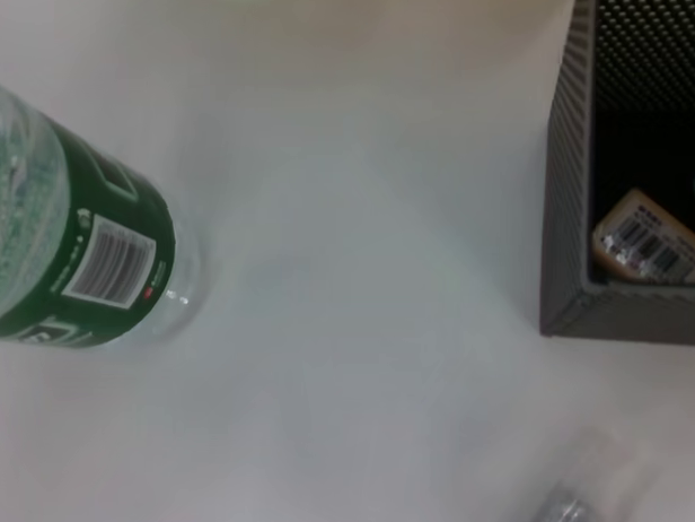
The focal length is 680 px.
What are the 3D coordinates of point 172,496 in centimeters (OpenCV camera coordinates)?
(-5.6, 7.6, 22.1)

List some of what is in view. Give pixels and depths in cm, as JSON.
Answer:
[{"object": "eraser", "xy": [648, 240], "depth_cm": 19.7}]

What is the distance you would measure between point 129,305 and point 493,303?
10.9 centimetres

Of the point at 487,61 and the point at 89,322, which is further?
the point at 487,61

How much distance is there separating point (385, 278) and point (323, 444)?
5.6cm

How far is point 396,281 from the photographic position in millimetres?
221

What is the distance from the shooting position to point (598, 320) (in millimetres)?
154

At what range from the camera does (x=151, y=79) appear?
25.4cm

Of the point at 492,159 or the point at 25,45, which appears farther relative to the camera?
the point at 25,45

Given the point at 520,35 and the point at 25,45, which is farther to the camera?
the point at 25,45

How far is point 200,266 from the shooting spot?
0.229 meters

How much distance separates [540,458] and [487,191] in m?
0.083

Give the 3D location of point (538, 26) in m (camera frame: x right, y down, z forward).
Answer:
(0.063, -0.078, 0.228)

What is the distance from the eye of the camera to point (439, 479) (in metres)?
0.206

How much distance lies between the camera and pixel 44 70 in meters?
0.264

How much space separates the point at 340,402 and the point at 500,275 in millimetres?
65

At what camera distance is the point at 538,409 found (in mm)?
204

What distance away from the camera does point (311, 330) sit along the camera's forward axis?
0.223 meters
